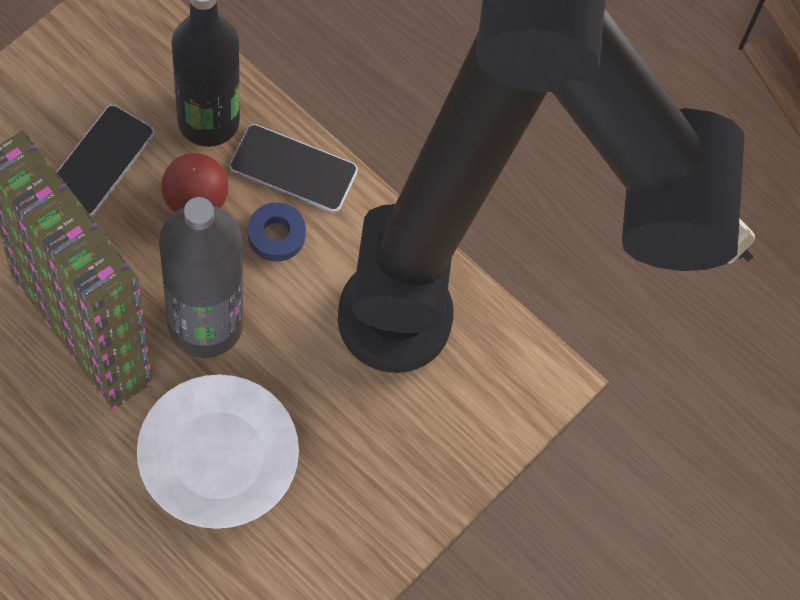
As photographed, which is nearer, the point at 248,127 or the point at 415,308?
the point at 415,308

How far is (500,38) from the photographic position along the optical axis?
1622 millimetres

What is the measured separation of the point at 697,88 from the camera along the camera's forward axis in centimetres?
352.5

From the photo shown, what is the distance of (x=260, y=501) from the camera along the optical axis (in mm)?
2242

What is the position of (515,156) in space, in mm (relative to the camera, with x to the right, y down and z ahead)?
(199, -247, 3449)

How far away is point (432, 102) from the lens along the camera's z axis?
347.8 centimetres

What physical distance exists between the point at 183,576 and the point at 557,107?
1.51m

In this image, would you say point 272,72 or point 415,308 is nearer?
point 415,308

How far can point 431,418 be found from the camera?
2.31m

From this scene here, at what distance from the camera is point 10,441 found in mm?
2265

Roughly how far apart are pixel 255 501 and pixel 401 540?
17.0 centimetres

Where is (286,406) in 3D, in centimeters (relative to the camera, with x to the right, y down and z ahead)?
(-13.1, 12.3, 230.3)

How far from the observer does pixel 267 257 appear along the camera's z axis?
7.754 feet

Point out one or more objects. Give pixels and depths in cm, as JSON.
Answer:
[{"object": "bottle", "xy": [206, 75], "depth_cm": 225.8}]

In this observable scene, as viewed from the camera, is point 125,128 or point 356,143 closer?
point 125,128

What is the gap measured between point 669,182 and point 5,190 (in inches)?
27.73

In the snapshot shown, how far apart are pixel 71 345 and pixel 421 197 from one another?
507mm

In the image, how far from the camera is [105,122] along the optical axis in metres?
2.42
